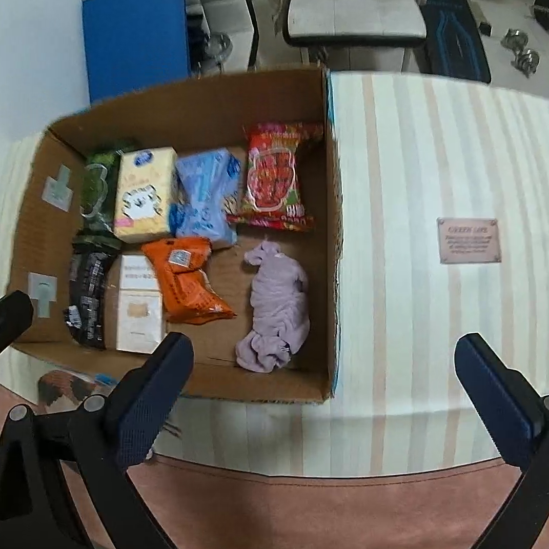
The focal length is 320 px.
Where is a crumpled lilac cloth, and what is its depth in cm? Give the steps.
Location: (276, 312)
Opposite edges: (248, 304), (308, 310)
Span in the image = sqrt((308 - 248)^2 + (310 - 304)^2) = 60 px
Physical span ≈ 5.0 cm
Depth = focal length * physical span / span in the image = 320 * 5.0 / 60 = 26.7 cm
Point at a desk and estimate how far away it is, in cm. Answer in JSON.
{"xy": [504, 164], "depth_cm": 32.2}
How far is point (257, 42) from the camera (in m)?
0.787
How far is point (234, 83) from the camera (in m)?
0.245
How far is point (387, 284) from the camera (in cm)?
29.9
